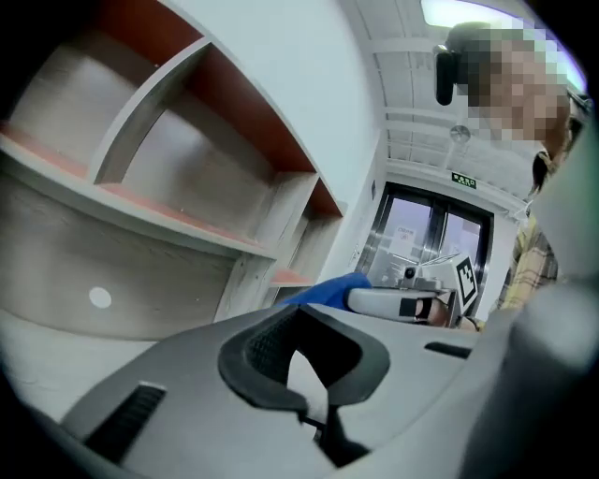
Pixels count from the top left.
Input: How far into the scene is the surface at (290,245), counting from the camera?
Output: 54.8 cm
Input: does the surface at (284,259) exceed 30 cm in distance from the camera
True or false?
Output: true
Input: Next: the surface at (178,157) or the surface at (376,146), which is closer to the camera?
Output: the surface at (178,157)
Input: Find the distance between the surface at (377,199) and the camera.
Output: 186.3 cm
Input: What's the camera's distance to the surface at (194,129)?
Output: 18.9 cm
